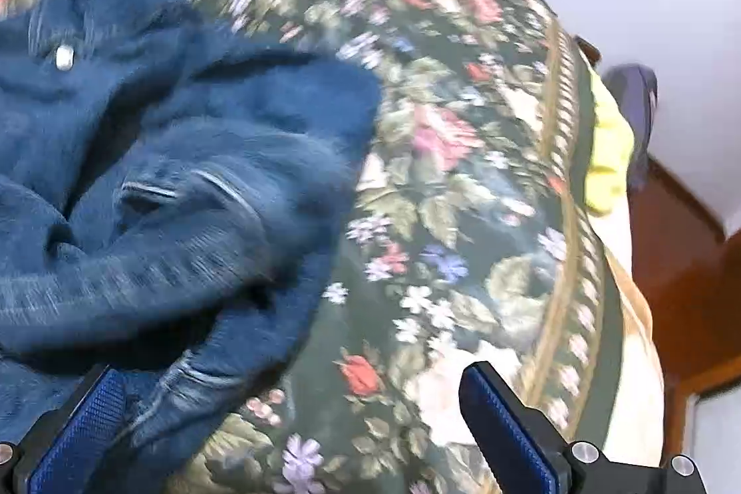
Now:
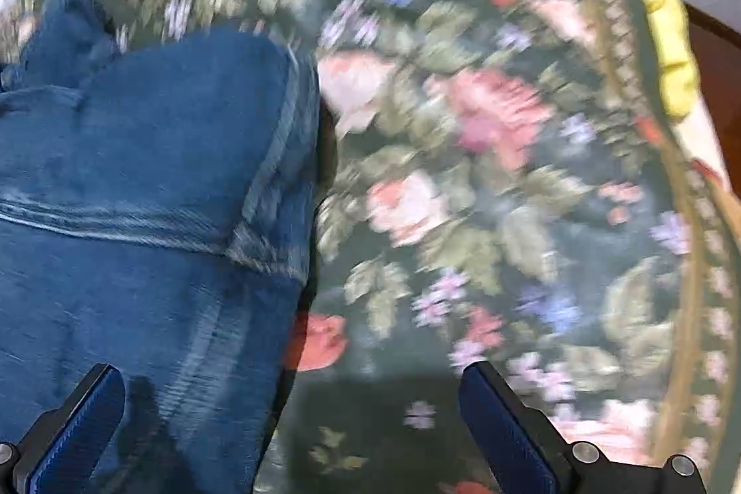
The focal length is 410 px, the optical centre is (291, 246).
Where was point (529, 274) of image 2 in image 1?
[436, 237]
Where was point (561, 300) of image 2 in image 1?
[456, 261]
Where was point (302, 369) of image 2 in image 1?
hidden
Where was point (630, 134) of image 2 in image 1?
[539, 177]
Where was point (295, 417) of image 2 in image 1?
hidden
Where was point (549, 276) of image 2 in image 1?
[450, 243]
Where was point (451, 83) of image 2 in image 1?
[417, 106]
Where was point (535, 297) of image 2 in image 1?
[437, 252]
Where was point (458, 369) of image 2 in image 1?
[371, 275]
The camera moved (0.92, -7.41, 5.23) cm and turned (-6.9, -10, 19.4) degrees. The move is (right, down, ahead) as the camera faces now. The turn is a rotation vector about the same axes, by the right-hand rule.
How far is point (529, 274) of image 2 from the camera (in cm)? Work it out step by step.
Match in image 1: (436, 237)
Lens distortion: too large to triangulate
Depth ≈ 14.6 cm
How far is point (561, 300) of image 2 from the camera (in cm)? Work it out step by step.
Match in image 1: (456, 261)
Lens distortion: too large to triangulate
Depth ≈ 13.8 cm
